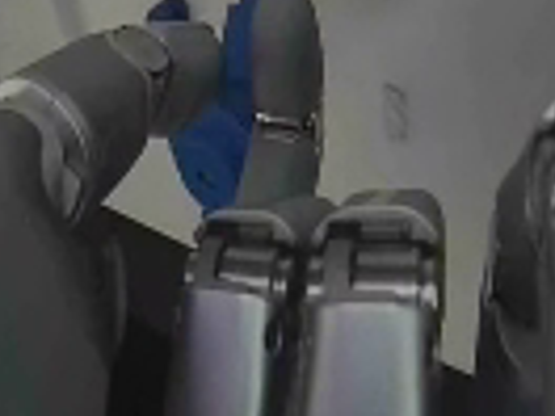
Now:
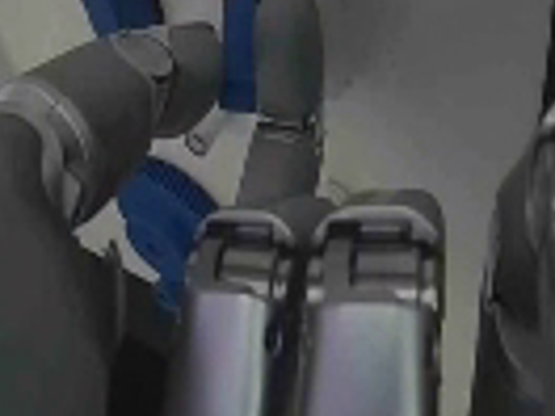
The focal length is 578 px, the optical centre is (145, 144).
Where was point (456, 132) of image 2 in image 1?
[506, 16]
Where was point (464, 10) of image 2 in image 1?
out of view
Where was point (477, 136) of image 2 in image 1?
[524, 19]
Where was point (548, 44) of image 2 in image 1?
out of view
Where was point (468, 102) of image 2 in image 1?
out of view
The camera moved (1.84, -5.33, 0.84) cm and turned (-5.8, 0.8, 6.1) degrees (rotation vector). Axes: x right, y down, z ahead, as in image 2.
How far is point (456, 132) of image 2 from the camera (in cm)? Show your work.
Same point in image 1: (506, 16)
Lens distortion: too large to triangulate
Depth by eye ≈ 13.7 cm
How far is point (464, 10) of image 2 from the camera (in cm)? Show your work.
Same point in image 1: out of view, so can't triangulate
Depth by eye ≈ 11.7 cm
